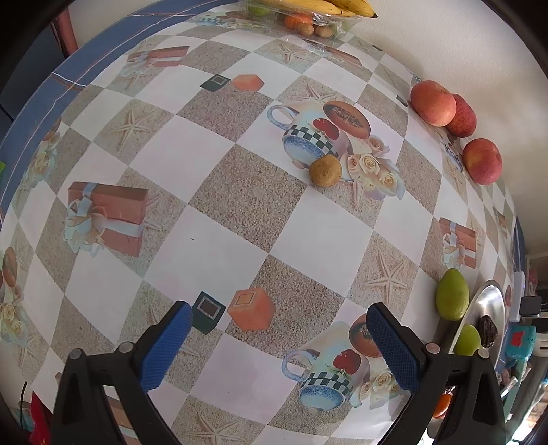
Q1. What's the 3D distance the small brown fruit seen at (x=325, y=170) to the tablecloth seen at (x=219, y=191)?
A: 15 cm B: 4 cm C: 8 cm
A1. C: 8 cm

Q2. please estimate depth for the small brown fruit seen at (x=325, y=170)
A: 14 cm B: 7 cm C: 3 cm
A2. A: 14 cm

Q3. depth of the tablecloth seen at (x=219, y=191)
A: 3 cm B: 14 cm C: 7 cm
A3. B: 14 cm

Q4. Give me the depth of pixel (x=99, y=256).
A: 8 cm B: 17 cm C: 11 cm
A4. C: 11 cm

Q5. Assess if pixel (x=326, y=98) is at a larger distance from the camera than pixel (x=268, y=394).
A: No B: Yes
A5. B: Yes

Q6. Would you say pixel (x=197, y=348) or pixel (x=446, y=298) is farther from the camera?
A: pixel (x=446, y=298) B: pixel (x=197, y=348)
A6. A: pixel (x=446, y=298)

